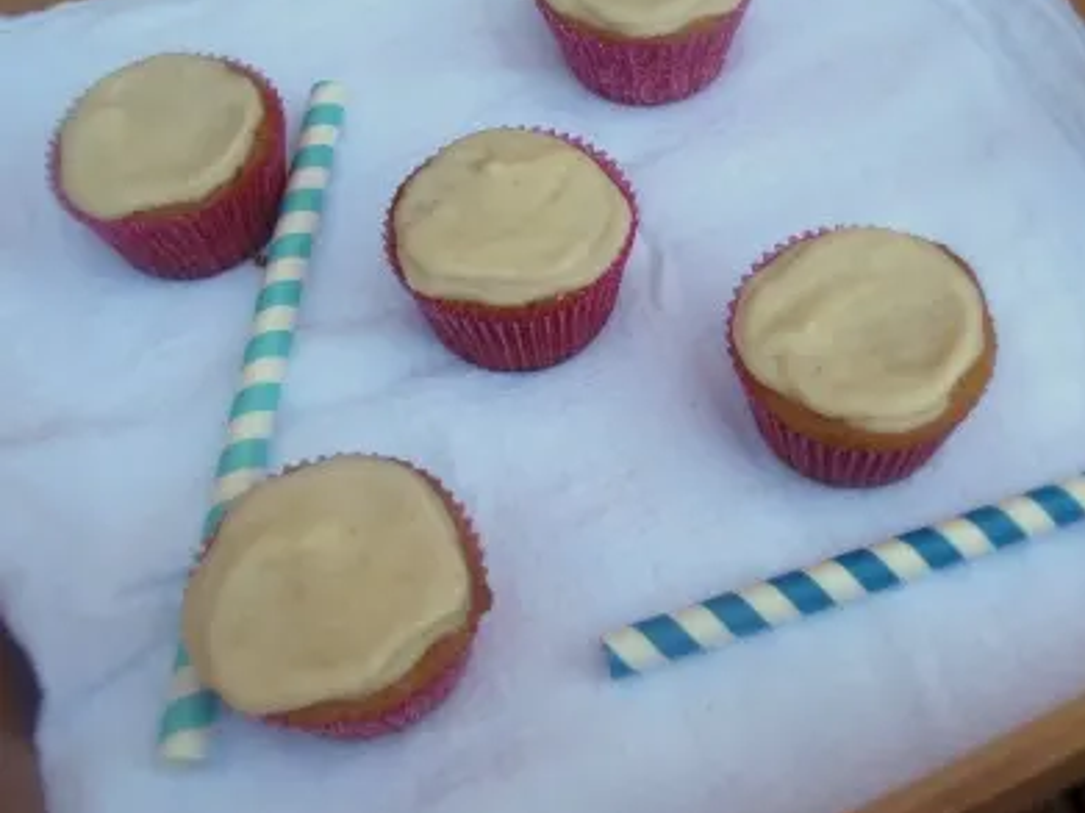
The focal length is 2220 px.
1. Estimate depth: the green striped paper straw at <259, 387>. Answer in a sentence.
From where the picture was taken, the green striped paper straw at <259, 387> is about 54.8 cm away.
2. What is the distance between the camera and the blue striped paper straw at <975, 534>? Answer in a sentence.
Relative to the camera, the blue striped paper straw at <975, 534> sits at a depth of 52.1 cm.
3. Estimate the distance from the camera to the cupcake at <337, 597>. Answer in a sentence.
In this image, the depth of the cupcake at <337, 597> is roughly 49.0 cm.
4. I'd like to know which is nearer the camera: the fluted paper liner at <423, 672> or the spot at pixel <434, 351>. Answer in a sentence.
Between the fluted paper liner at <423, 672> and the spot at pixel <434, 351>, the one closer to the camera is the fluted paper liner at <423, 672>.
5. how about the spot at pixel <989, 181>, is it farther than 42 cm from the camera
Yes or no?
Yes
6. Would the spot at pixel <886, 31> be more than 93 cm from the camera in this shot? Yes or no?
No
7. The spot at pixel <717, 664> — depth? Answer in a sentence.
In this image, the depth of the spot at pixel <717, 664> is roughly 51.2 cm.
